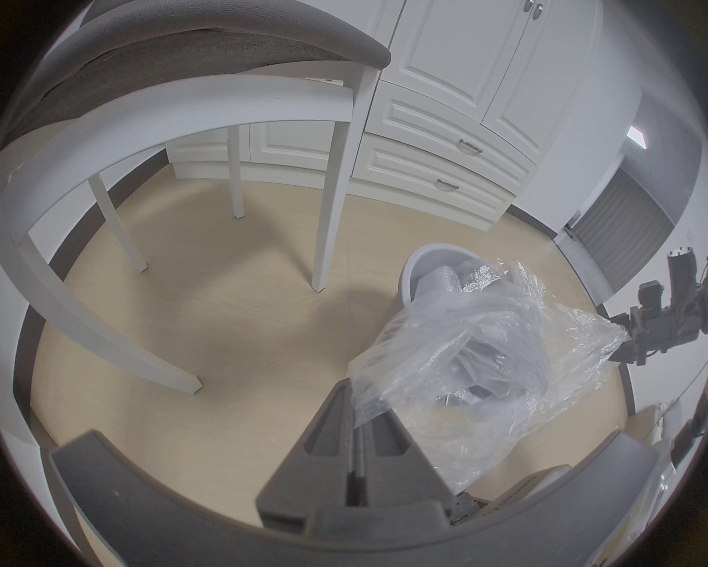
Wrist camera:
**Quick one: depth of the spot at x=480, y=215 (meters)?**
Roughly 0.821 m from the viewpoint.

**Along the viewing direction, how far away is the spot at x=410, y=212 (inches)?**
Close to 31.3 in.

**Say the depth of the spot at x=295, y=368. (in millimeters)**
That's 334 mm.

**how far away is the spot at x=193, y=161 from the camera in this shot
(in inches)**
Depth: 21.7 in.

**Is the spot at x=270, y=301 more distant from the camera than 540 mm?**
No

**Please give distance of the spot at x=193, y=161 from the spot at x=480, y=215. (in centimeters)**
The distance is about 132.7 cm.

